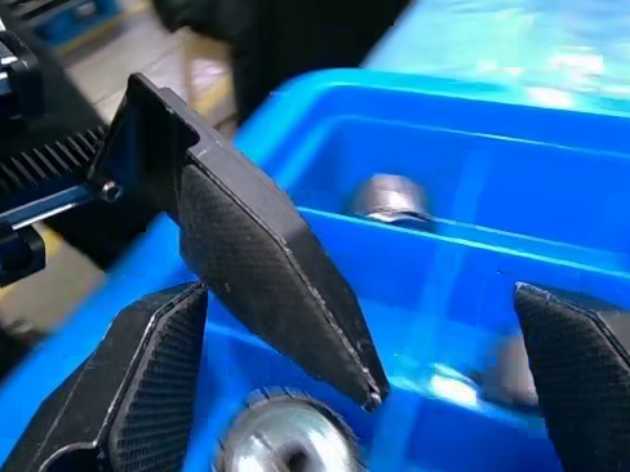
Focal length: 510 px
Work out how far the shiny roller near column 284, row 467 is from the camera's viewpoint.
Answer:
Around 10.7 centimetres
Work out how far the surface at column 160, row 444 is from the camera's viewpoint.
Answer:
Around 7.3 centimetres
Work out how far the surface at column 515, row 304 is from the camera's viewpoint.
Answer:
Around 10.0 centimetres
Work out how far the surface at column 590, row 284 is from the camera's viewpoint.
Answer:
Around 12.9 centimetres
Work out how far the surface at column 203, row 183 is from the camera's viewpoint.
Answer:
Around 9.5 centimetres
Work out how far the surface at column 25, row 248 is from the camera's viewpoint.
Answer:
Around 11.0 centimetres
